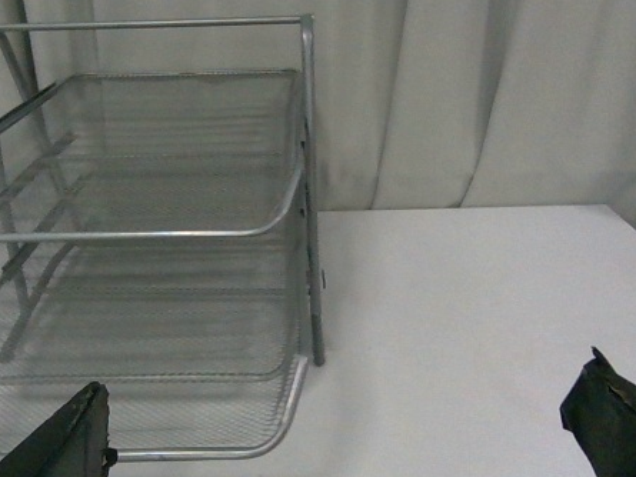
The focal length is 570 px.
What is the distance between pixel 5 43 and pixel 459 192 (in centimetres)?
54.2

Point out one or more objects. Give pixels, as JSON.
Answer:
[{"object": "rack", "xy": [136, 179]}]

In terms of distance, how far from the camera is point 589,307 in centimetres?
57.3

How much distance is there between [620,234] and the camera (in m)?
0.705

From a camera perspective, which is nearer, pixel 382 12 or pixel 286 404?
pixel 286 404

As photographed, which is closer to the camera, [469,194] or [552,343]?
[552,343]

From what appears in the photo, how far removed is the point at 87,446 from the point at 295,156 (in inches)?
11.78

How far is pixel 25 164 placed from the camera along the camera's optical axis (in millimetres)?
488

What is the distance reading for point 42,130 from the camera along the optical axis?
0.518m

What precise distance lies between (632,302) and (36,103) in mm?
601

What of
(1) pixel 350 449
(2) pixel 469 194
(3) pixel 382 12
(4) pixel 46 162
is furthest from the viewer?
(2) pixel 469 194

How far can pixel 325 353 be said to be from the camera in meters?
0.499

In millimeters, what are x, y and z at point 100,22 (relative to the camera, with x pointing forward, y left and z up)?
(548, 214, 213)

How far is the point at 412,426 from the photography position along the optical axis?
16.94 inches

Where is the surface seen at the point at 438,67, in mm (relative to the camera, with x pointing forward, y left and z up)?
(639, -130, 186)

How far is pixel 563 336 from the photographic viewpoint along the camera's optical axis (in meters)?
0.533

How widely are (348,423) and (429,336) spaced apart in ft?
0.440

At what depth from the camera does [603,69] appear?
638 mm
